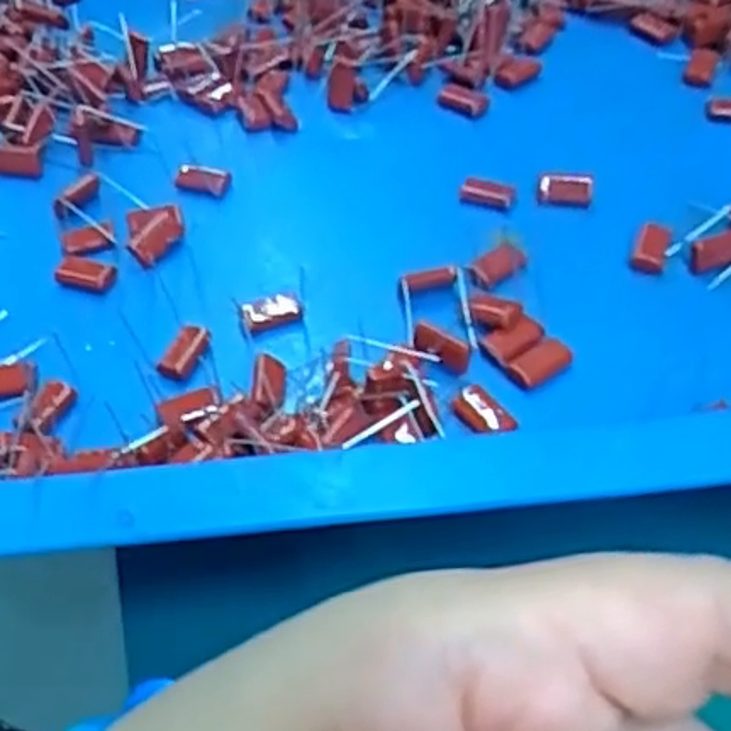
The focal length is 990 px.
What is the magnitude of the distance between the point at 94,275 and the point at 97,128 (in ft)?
0.222

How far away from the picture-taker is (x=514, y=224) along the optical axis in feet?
0.948

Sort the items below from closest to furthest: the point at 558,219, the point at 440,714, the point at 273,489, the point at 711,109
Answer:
1. the point at 440,714
2. the point at 273,489
3. the point at 558,219
4. the point at 711,109

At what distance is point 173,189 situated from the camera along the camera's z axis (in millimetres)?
300

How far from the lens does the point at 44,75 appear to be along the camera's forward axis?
33.3 centimetres

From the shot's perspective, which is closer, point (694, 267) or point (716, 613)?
point (716, 613)

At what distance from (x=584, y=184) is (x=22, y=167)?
0.563 feet

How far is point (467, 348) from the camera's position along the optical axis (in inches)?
9.70

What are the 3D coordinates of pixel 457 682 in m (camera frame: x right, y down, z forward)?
(0.011, 0.039, 0.119)

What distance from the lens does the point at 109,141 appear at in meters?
0.319

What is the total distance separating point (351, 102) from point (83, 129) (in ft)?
0.282

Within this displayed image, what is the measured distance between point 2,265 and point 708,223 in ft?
0.649

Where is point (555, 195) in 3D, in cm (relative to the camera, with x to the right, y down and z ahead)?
(5.4, -4.8, 28.9)

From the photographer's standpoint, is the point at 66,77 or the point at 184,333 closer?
the point at 184,333

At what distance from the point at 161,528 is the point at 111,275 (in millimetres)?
116

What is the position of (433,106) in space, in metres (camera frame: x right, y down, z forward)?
(0.022, -0.084, 0.330)

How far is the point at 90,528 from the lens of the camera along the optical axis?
0.178 m

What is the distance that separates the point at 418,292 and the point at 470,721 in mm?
159

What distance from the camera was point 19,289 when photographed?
275 millimetres

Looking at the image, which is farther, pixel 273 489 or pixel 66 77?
pixel 66 77

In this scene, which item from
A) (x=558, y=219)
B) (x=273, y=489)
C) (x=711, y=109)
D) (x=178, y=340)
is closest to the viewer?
(x=273, y=489)

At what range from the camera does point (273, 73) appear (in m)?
0.344

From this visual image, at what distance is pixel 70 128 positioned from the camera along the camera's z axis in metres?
0.320
